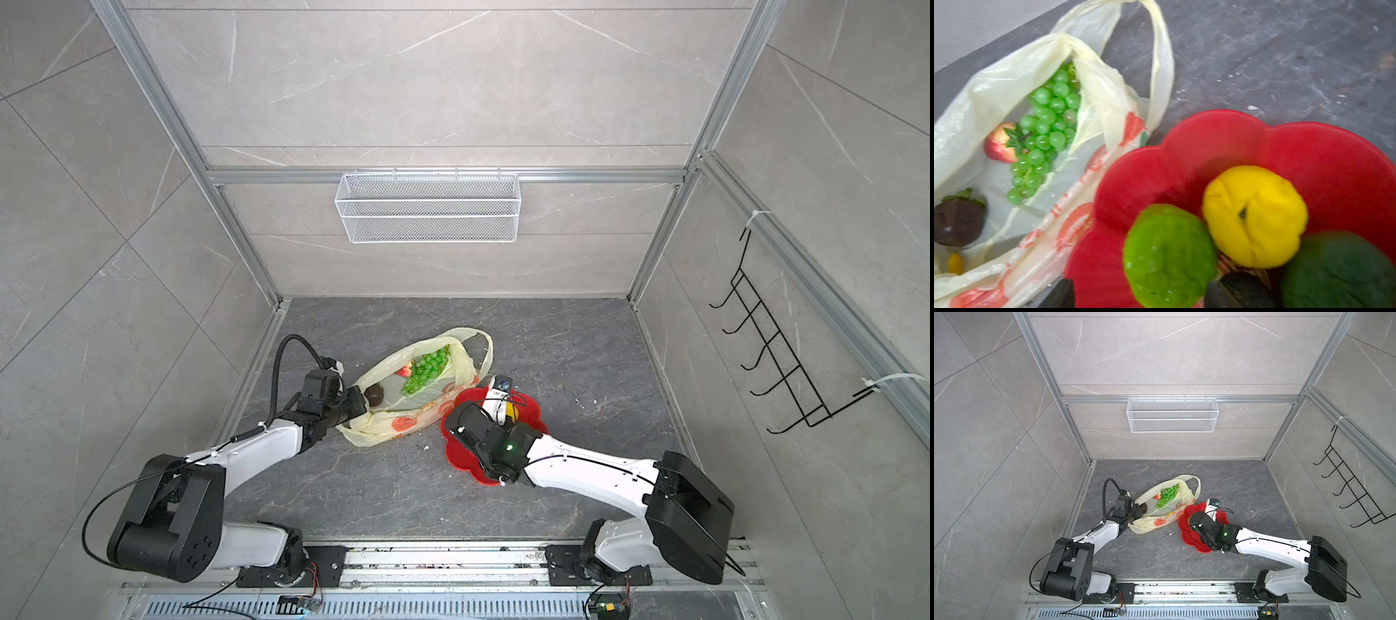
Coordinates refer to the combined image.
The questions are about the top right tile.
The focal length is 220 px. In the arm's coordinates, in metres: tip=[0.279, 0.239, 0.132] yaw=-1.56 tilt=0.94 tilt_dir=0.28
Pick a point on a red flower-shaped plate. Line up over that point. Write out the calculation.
Red flower-shaped plate: pixel (1352, 169)
Where the gripper would land: (1170, 282)
Gap right in the image: about 0.128 m
Gap up in the image: about 0.065 m
Image right, in the arm's axes = (cos(yaw), sin(yaw)) = (cos(-1.56), sin(-1.56)) = (0.011, -1.000)
Image up, in the arm's axes = (-sin(yaw), cos(yaw)) = (1.000, 0.011)
Move = gap right * image right + gap up * image up = 0.128 * (0.011, -1.000) + 0.065 * (1.000, 0.011) = (0.066, -0.127) m
Target = tip + move = (0.279, 0.239) + (0.066, -0.127) = (0.345, 0.112) m
Length of the move = sqrt(0.066^2 + (-0.127)^2) = 0.143 m
Lined up before moving (within 0.02 m)? 0.143 >= 0.02, so no
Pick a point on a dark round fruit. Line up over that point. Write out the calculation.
Dark round fruit: pixel (954, 222)
Where the gripper would land: (1170, 282)
Gap right in the image: about -0.269 m
Gap up in the image: about 0.059 m
Image right, in the arm's axes = (cos(yaw), sin(yaw)) = (cos(-1.56), sin(-1.56)) = (0.011, -1.000)
Image up, in the arm's axes = (-sin(yaw), cos(yaw)) = (1.000, 0.011)
Move = gap right * image right + gap up * image up = -0.269 * (0.011, -1.000) + 0.059 * (1.000, 0.011) = (0.056, 0.270) m
Target = tip + move = (0.279, 0.239) + (0.056, 0.270) = (0.335, 0.509) m
Length of the move = sqrt(0.056^2 + 0.270^2) = 0.276 m
Lined up before moving (within 0.02 m)? 0.276 >= 0.02, so no
